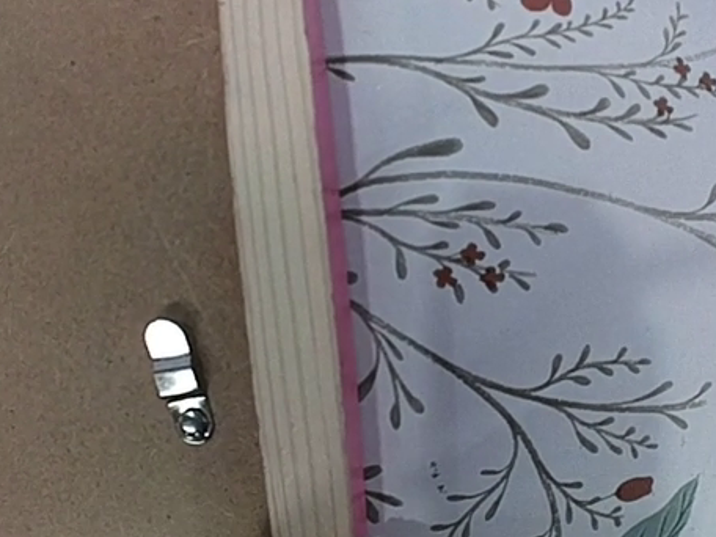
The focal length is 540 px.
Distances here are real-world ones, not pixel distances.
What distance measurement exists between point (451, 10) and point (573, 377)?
74mm

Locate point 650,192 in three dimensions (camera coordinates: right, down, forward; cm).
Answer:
(5.7, -1.5, 9.3)

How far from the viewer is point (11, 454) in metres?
0.094

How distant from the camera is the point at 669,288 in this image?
9.3 cm

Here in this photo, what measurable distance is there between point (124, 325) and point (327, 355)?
0.038 meters

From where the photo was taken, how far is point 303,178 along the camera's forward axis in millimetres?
82

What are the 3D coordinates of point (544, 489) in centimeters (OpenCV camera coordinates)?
(3.8, 4.3, 9.7)

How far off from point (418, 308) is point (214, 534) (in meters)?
0.058

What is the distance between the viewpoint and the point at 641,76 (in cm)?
9.2

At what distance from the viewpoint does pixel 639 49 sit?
91 millimetres

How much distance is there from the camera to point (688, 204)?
0.301 ft

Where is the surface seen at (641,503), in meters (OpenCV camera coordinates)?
(0.061, 0.048, 0.095)

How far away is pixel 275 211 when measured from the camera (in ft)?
0.269

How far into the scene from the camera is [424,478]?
0.099 meters

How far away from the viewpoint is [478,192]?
0.096 meters

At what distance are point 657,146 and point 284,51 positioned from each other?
7.1cm

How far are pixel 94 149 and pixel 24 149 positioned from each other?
0.058ft

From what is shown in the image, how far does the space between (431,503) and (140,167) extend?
0.085 m

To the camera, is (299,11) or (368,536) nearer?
(299,11)
